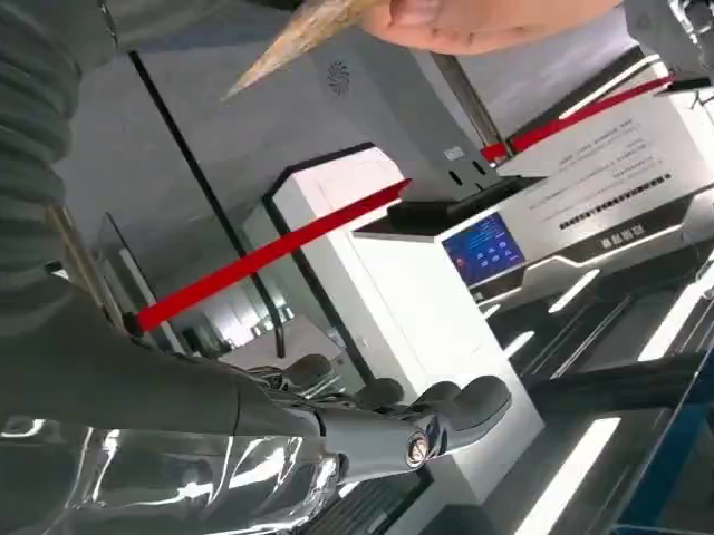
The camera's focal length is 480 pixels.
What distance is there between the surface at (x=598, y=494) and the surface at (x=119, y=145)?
The distance is about 292.2 centimeters.

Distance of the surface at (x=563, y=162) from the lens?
599.2 centimeters.

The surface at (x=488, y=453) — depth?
The surface at (x=488, y=453) sits about 330.3 centimeters away.

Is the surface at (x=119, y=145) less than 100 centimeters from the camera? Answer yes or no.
no

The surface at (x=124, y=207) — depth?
262.2 centimeters.

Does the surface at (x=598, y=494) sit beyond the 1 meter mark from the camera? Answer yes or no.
yes

